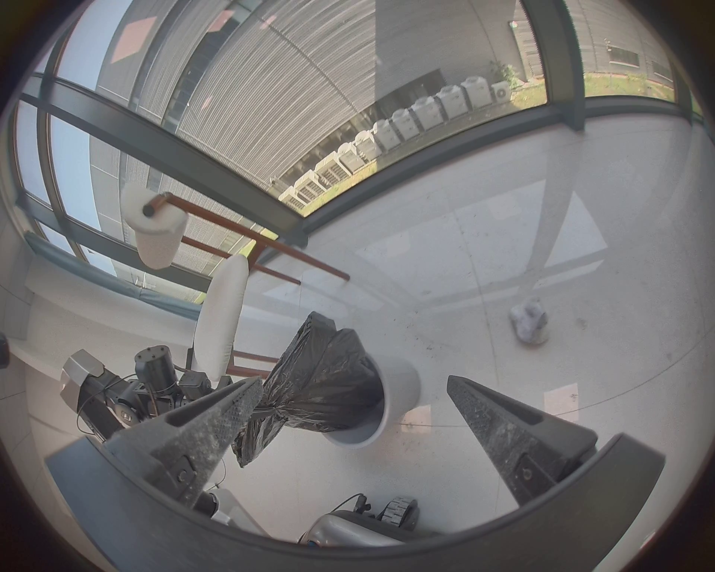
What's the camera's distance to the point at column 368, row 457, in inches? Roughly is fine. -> Maybe 20 in.
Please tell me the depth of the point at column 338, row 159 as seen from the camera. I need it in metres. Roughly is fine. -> Its depth is about 0.78 m.
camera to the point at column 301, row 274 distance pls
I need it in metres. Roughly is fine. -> It's 1.03 m away.
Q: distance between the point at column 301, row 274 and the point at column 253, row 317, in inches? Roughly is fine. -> Close to 21 in.
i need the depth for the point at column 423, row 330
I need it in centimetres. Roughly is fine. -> Looks like 56 cm.
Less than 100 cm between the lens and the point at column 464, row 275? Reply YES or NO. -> YES
